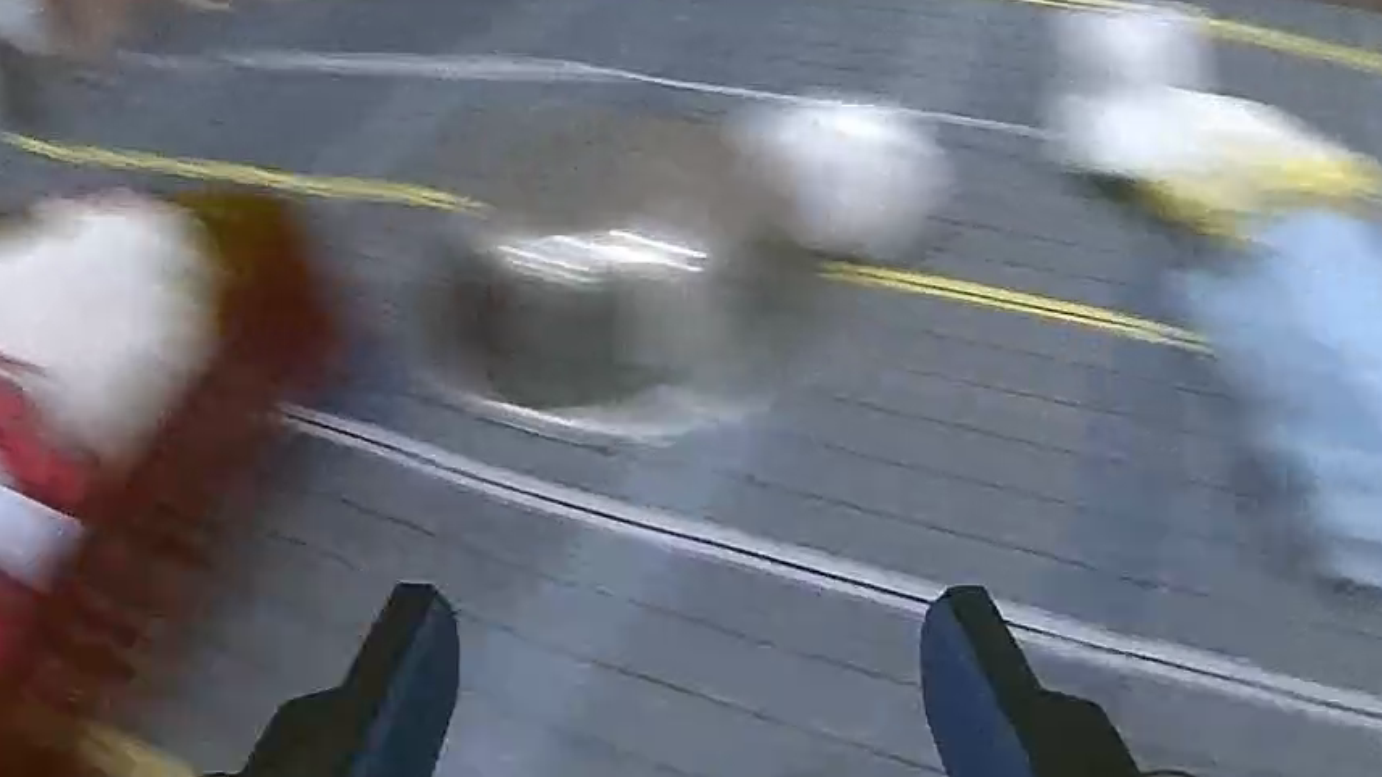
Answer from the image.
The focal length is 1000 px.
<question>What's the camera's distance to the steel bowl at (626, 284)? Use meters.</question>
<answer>0.251 m, roughly.</answer>
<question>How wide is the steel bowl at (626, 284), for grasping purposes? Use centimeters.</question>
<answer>Something like 10.5 cm.</answer>
